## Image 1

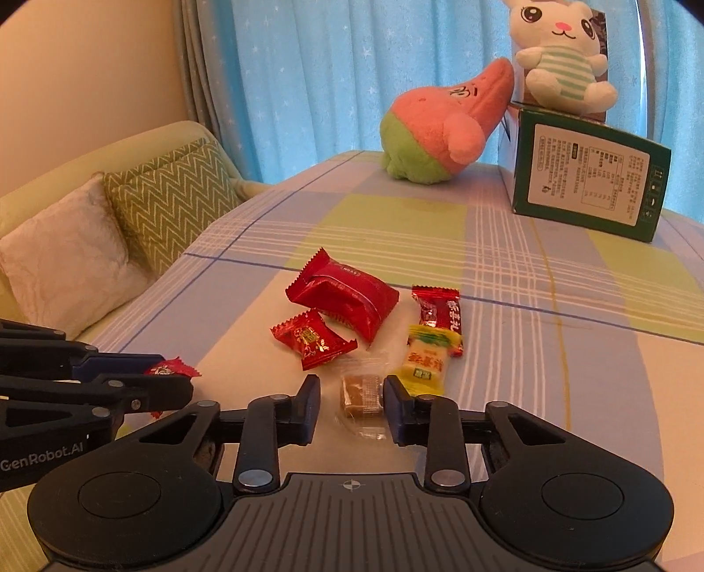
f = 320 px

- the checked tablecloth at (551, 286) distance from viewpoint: 0.232 m
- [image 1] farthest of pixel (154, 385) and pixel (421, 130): pixel (421, 130)
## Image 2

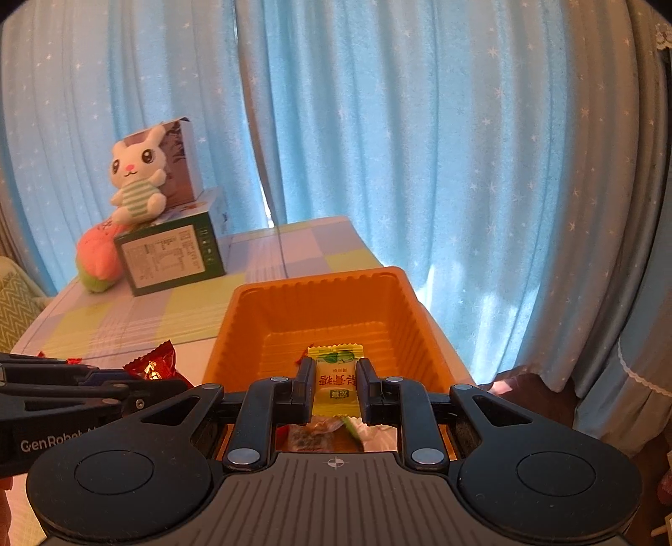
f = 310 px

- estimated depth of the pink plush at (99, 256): 0.527 m
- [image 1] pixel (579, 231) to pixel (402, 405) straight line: 0.337 m
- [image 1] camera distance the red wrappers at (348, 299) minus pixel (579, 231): -0.102 m
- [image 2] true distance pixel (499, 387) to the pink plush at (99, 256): 1.405 m
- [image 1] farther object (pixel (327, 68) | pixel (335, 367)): pixel (327, 68)
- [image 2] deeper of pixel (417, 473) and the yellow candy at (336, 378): the yellow candy at (336, 378)
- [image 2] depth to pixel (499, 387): 1.137 m
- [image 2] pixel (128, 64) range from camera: 0.602 m
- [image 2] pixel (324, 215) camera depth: 0.849 m
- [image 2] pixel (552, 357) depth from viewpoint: 1.036 m
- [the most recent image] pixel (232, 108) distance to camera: 0.635 m
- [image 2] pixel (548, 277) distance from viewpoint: 0.881 m
